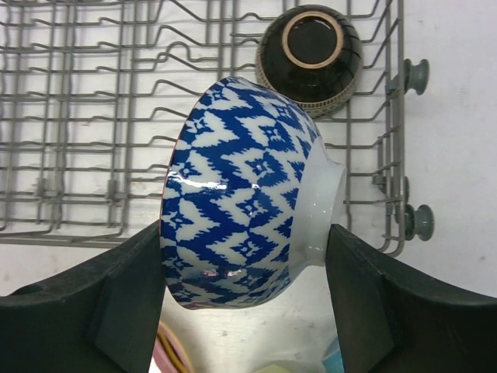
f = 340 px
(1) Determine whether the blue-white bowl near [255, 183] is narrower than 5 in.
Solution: yes
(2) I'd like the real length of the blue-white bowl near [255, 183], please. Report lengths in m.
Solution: 0.093 m
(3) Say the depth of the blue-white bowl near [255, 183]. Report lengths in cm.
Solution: 11.8 cm
